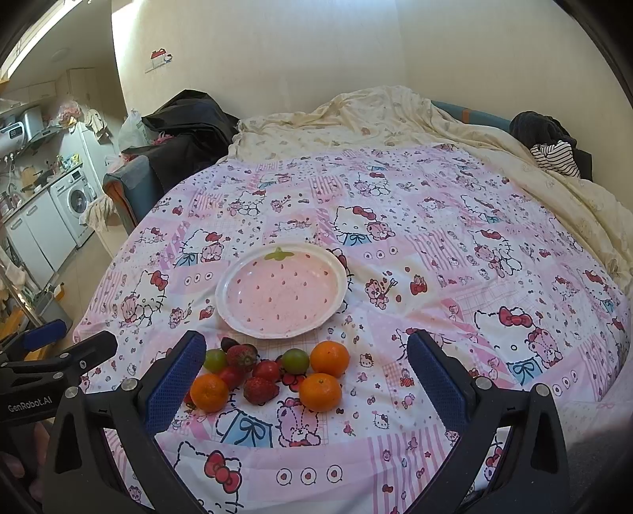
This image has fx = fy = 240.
The surface at (265, 332) appears at a camera distance of 312mm.
Along the optical axis, the surface at (261, 373) lies beyond the surface at (230, 428) by 54mm.
Along the camera's viewing axis, the surface at (177, 263) is 425mm out.
With the surface at (270, 391) set to zero depth, the plate @ (282, 291) sits at 149mm.
The Euclidean distance from the surface at (230, 428) to the plate @ (282, 291) measures 226mm.
From where the picture was taken, the surface at (261, 270) is about 419mm away.
